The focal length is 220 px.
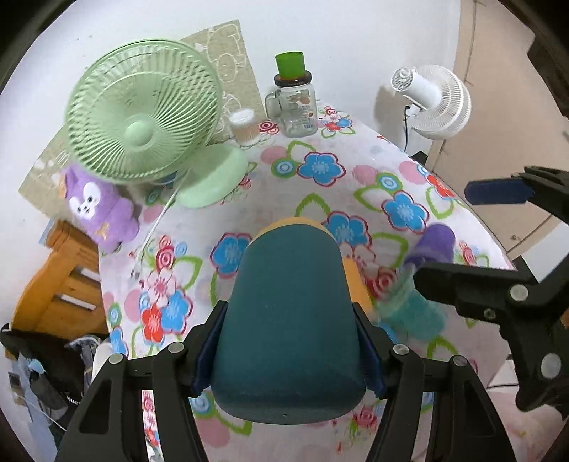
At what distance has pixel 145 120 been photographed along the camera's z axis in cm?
17.4

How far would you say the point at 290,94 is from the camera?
1.108 ft

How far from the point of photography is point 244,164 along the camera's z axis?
41.3 cm

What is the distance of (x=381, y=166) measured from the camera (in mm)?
367

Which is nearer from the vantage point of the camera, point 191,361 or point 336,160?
point 191,361

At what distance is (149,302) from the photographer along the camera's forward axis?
0.326 metres

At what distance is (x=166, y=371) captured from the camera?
0.059 m

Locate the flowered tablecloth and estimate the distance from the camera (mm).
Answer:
[320,185], 367 mm

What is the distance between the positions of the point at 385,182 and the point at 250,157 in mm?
275

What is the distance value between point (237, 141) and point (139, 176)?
0.268 meters

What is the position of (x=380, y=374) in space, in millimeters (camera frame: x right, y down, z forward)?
(35, 47, 65)

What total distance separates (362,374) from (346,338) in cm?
1.7

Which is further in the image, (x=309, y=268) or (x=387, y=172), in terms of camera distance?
(x=387, y=172)

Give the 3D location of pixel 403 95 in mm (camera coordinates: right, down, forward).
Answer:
(354, -462, 470)

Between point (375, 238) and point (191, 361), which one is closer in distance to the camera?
point (191, 361)

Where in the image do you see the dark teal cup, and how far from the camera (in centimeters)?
(290, 320), 7.7 centimeters

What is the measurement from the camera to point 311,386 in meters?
0.060

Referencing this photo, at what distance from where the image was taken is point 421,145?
1118mm

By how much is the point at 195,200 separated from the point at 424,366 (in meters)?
0.421
